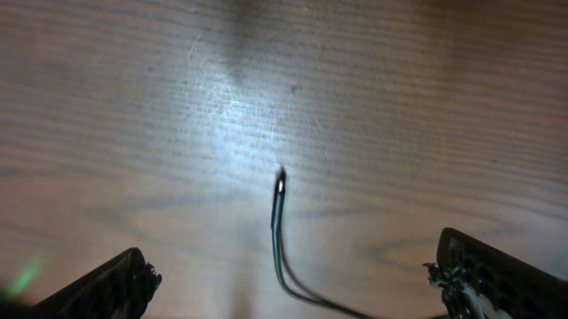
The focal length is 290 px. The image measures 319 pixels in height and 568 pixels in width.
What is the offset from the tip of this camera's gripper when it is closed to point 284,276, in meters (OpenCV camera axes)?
(0.003, 0.063, 0.143)

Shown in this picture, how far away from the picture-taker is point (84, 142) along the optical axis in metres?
0.165

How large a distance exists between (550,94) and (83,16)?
0.221 meters

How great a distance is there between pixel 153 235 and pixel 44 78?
121 millimetres

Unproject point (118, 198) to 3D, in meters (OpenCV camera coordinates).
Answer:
(-0.108, 0.027, 0.190)

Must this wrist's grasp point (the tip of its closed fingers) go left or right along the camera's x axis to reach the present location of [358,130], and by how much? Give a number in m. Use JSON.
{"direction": "right", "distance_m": 0.042}

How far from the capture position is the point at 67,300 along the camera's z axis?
0.063m

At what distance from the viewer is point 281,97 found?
145 millimetres

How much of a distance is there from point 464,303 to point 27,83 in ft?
0.680

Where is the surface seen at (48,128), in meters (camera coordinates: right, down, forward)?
(-0.131, -0.017, 0.160)

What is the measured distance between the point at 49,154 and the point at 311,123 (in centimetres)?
15.7

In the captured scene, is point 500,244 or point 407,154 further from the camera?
point 500,244

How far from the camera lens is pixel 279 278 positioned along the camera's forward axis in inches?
9.41

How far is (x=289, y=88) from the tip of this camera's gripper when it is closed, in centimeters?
8.4

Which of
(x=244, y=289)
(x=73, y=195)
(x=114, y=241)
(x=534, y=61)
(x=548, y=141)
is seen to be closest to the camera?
(x=534, y=61)

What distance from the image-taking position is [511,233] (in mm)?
199

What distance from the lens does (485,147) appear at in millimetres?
158

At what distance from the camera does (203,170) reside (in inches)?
6.85

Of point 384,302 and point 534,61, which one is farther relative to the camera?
point 384,302

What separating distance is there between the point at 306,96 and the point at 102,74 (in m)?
0.101

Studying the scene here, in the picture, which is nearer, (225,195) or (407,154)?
(407,154)

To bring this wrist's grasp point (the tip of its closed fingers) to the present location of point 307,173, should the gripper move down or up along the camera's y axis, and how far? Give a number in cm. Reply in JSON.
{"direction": "up", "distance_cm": 2.6}

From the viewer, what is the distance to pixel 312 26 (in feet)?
0.410

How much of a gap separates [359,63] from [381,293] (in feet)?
0.671

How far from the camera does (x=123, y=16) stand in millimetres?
125

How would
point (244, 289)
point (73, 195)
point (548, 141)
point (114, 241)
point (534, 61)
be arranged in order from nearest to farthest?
point (534, 61) < point (548, 141) < point (73, 195) < point (114, 241) < point (244, 289)

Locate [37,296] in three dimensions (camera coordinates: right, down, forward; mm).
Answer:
(-230, 131, 270)
